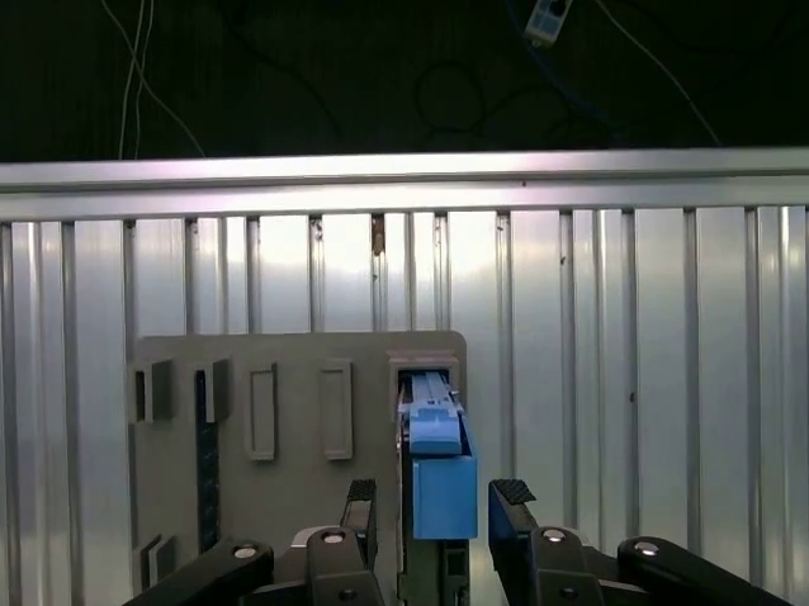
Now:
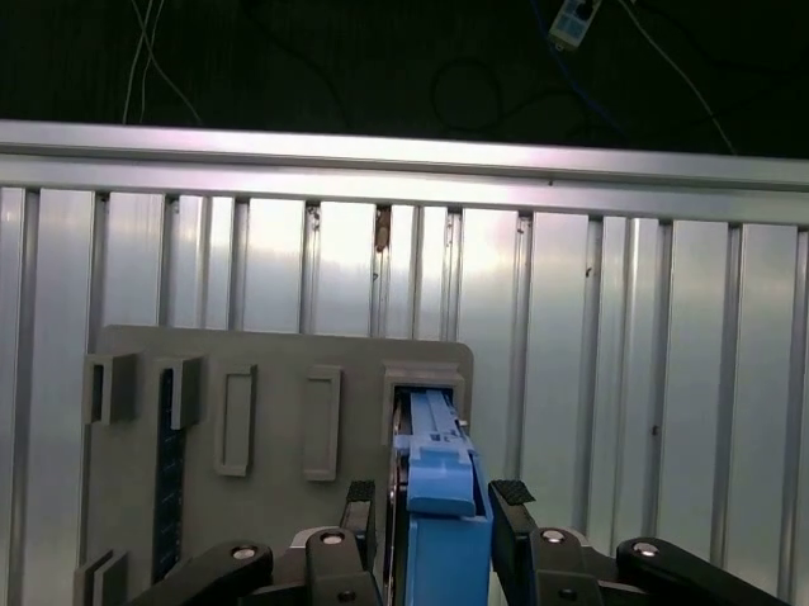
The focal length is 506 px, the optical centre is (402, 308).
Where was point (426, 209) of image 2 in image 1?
[415, 215]
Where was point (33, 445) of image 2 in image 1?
[84, 447]
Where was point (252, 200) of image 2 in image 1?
[262, 218]
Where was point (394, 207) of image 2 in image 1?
[387, 215]
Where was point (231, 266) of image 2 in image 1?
[247, 277]
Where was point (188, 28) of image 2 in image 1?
[176, 51]
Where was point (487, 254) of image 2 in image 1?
[472, 250]
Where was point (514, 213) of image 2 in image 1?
[493, 213]
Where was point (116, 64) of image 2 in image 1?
[109, 90]
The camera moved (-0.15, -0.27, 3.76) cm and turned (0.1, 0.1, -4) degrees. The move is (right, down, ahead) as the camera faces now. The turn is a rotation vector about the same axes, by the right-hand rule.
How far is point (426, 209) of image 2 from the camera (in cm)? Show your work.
In image 1: (415, 215)
Lens distortion: small
With the camera's turn undone = (415, 215) rotated by (-0.1, -0.1, 4) degrees = (421, 217)
Shift in y = 217 - 209 = 8 px, too small to triangulate
Depth by eye ≈ 28.4 cm
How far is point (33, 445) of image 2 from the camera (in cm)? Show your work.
In image 1: (84, 447)
Lens distortion: small
With the camera's turn undone = (84, 447) rotated by (-0.1, -0.1, 4) degrees = (74, 426)
Shift in x = 74 - 33 = 41 px
Pixels from centre = 74 - 402 = -328 px
Depth = (focal length * move right - pixels from centre * move ahead) / shift = (506 * (-0.15) - (-328) * 3.76) / 41 = (-75.9 - (-1233.28)) / 41 = 1157.38 / 41 = 28.2 cm
